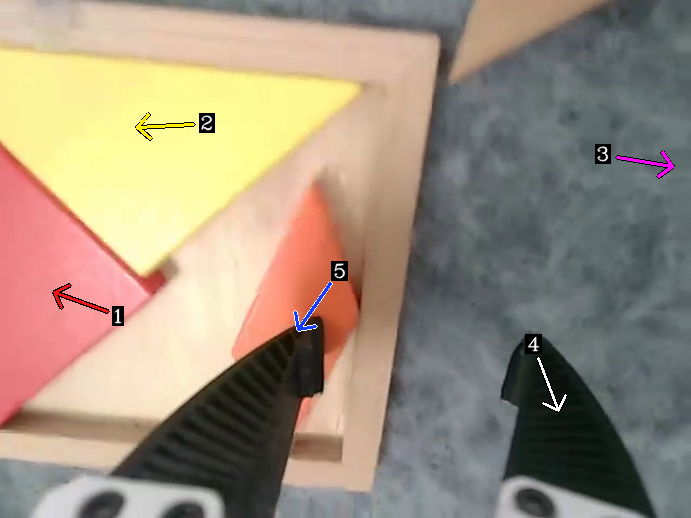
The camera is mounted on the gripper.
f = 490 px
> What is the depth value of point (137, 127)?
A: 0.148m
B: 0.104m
B
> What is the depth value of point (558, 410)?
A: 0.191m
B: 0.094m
B
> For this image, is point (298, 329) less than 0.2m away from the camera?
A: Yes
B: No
A
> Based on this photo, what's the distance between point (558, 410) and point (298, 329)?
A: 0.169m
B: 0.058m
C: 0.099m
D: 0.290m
B
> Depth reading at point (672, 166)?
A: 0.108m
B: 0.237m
A
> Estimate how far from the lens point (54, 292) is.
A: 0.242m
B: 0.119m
B
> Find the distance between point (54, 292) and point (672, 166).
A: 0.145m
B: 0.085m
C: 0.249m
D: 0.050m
A
